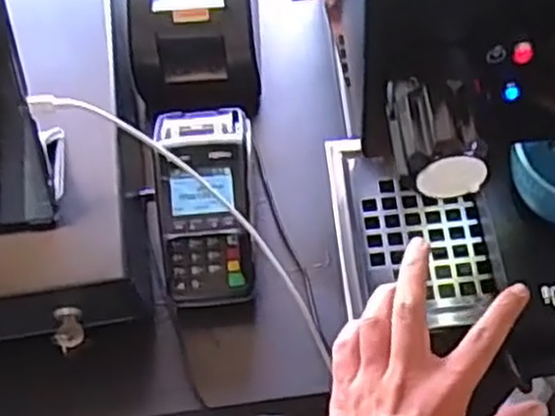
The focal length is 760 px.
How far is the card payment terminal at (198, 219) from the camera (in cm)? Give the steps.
Opposite edges: (200, 111), (206, 306)
True size ≈ 15.9 cm
Size in pixels = √((206 - 200)² + (306 - 111)²) = 195 px
Depth = focal length × true size / size in pixels = 760 × 15.9 / 195 = 62.0 cm
